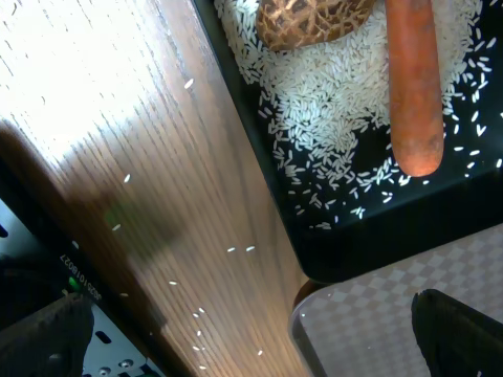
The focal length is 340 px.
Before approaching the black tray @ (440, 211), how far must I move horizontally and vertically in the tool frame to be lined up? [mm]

Right: 135 millimetres, down: 49 millimetres.

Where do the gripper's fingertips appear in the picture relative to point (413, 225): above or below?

Below.

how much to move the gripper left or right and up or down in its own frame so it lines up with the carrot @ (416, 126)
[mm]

Right: 91 millimetres, up: 21 millimetres.

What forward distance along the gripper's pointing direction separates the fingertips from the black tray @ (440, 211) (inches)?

Around 5.5 inches.

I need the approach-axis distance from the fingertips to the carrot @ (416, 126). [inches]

Around 4.5 inches.

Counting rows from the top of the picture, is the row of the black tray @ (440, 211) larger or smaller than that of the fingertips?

Smaller.

